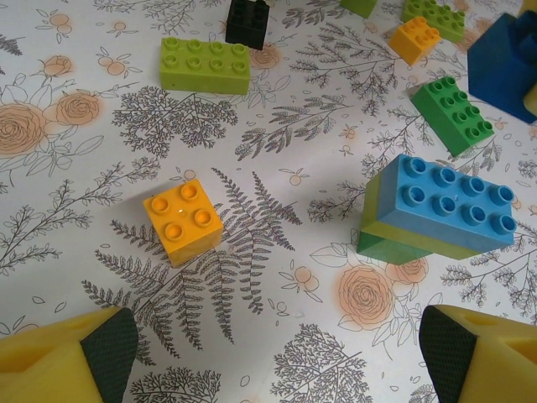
Want the orange-yellow lego brick at column 185, row 220 closer to the image centre? Push it from which side, left or right? left
Between saying the orange-yellow lego brick at column 185, row 220 is on the photo's right and saying it is on the photo's left, which is accurate, the first or the second? the second
